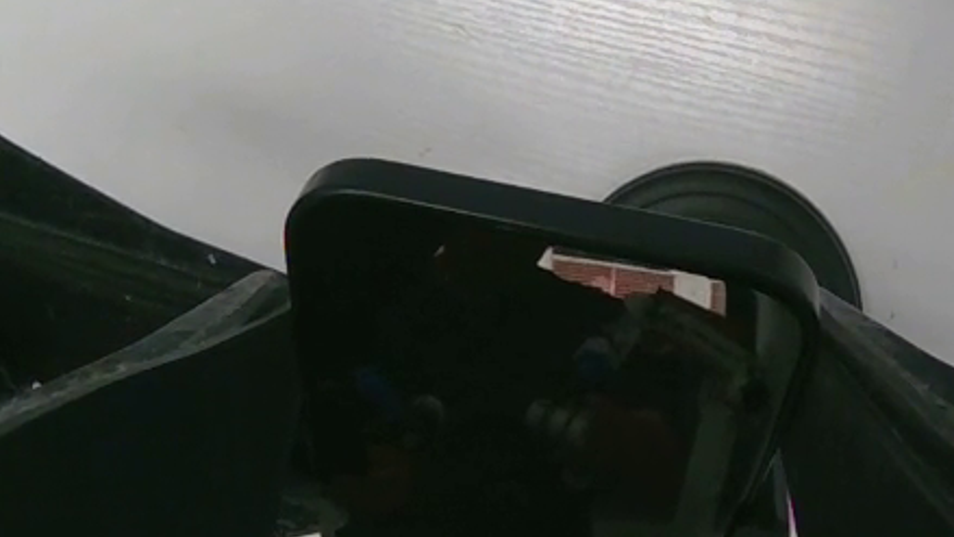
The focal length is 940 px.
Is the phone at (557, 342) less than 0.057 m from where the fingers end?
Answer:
Yes.
